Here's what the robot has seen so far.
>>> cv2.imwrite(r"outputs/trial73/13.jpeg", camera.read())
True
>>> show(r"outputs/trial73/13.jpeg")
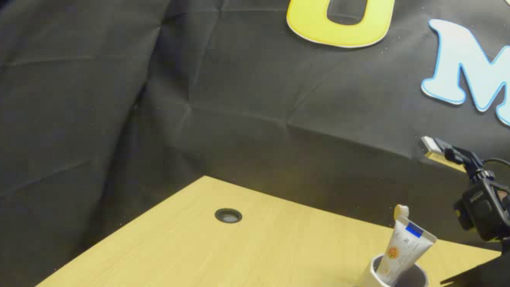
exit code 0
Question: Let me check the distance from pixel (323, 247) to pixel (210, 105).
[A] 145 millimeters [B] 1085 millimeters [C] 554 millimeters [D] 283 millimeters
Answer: [C]

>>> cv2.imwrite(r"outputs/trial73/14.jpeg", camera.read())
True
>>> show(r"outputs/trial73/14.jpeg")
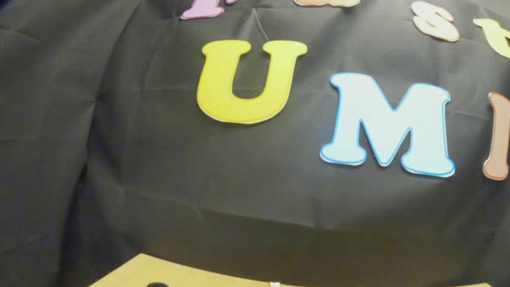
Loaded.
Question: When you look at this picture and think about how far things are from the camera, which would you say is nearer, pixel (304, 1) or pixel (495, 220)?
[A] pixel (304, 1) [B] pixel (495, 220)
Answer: [B]

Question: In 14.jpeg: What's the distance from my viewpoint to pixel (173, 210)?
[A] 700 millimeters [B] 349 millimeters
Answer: [A]

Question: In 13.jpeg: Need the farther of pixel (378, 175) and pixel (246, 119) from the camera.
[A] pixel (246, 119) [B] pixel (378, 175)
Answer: [A]

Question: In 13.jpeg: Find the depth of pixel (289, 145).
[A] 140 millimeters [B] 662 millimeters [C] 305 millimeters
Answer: [B]

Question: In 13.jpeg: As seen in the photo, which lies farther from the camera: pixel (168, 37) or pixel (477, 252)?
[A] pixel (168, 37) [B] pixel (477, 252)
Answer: [A]

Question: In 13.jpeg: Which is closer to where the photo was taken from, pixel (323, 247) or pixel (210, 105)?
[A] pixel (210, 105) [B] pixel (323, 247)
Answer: [B]

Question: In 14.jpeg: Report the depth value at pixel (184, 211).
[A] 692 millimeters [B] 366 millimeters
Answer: [A]

